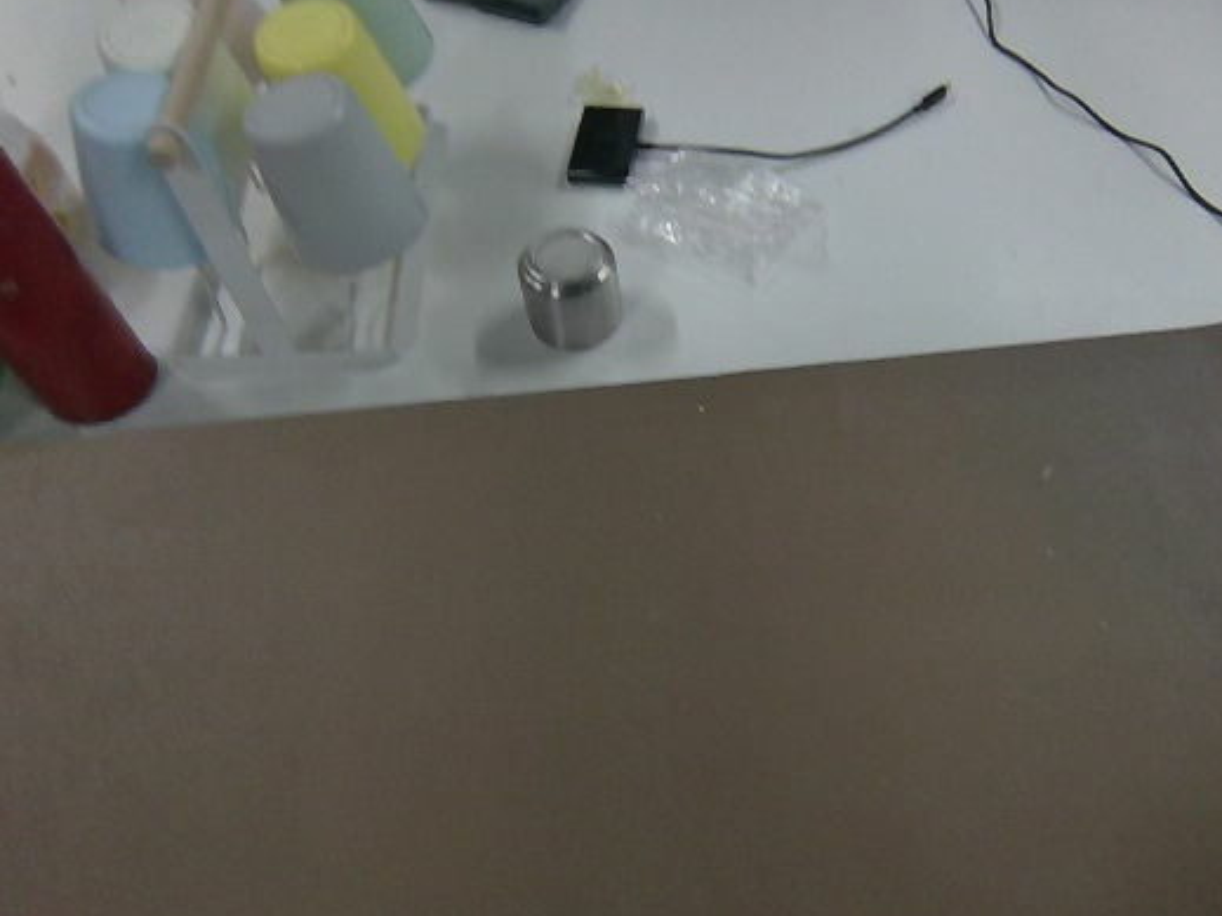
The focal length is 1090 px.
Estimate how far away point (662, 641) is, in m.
0.479
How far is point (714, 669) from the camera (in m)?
0.468
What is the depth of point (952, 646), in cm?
47.0
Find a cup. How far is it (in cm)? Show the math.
Position in the image: (347, 203)
Opposite edges: (274, 200), (385, 144)
Apparent size = √((385 − 274)² + (200 − 144)²) = 124 px
Real size ≈ 6.6 cm
Depth = focal length × real size / apparent size = 1090 × 6.6 / 124 = 58.0 cm
